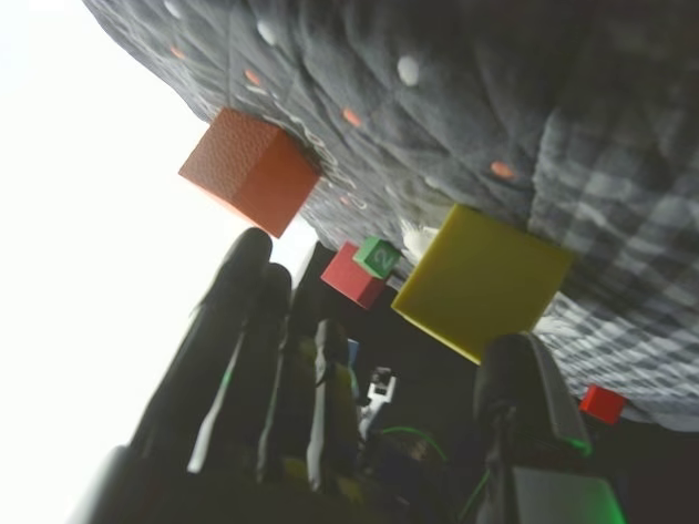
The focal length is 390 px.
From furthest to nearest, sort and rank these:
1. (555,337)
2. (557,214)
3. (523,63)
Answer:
(555,337) → (557,214) → (523,63)

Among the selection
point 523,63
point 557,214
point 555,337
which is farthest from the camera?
point 555,337

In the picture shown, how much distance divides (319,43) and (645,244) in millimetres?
112

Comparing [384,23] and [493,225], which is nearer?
[384,23]

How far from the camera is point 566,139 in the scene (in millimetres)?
89

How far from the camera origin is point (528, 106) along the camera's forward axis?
8.9 centimetres

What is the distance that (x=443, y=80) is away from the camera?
10.0cm

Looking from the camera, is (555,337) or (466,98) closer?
(466,98)

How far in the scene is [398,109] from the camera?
12.2cm

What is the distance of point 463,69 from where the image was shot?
0.311ft

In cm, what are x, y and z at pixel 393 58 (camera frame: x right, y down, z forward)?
(1.2, -5.5, 10.6)

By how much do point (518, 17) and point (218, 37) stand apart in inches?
4.63

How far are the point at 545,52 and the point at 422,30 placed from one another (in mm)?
30

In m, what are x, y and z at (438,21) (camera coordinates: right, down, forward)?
(0.021, -0.057, 0.094)

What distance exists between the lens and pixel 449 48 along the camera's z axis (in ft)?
0.310

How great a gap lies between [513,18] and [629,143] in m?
0.037

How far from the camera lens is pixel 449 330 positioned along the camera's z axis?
14.6cm

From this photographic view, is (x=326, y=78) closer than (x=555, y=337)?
Yes

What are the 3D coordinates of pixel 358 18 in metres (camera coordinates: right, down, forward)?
(0.002, -0.065, 0.106)

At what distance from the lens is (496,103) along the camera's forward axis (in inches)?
3.70

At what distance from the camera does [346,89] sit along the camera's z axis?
131 mm

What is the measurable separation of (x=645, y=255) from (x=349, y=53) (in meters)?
0.106
